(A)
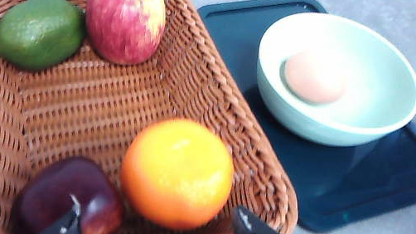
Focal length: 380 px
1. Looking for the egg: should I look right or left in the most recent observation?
Right
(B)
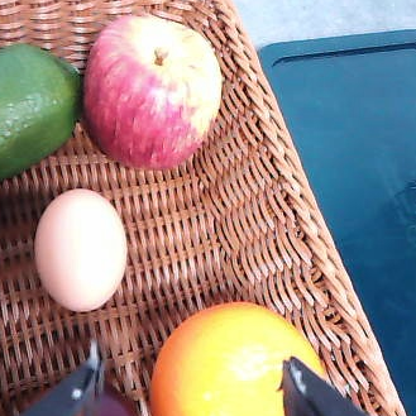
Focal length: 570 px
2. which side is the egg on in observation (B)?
Left
